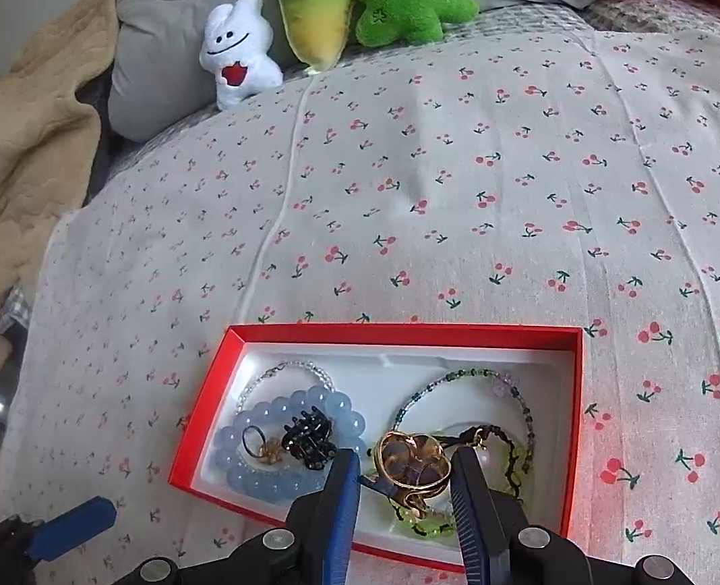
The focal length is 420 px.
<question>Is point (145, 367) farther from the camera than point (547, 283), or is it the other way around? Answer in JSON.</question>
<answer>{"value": "point (145, 367)"}</answer>
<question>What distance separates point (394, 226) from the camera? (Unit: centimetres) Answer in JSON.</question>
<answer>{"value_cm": 27.5}</answer>
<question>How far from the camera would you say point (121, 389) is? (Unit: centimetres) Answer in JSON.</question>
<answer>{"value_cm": 30.8}</answer>
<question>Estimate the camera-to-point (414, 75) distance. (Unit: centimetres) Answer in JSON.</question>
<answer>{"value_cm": 35.0}</answer>
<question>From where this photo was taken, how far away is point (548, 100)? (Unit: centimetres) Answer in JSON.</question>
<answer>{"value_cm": 29.1}</answer>
